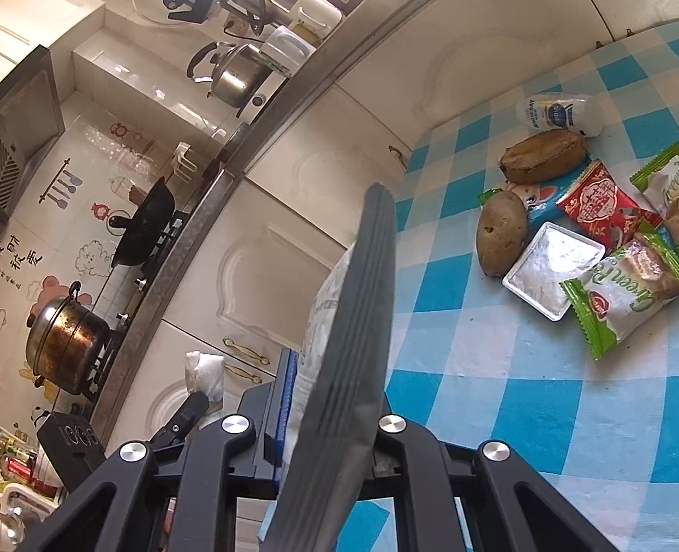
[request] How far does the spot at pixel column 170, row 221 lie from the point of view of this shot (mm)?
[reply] 948
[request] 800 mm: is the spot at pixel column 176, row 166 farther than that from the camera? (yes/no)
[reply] Yes.
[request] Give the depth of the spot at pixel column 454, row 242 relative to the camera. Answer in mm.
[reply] 317
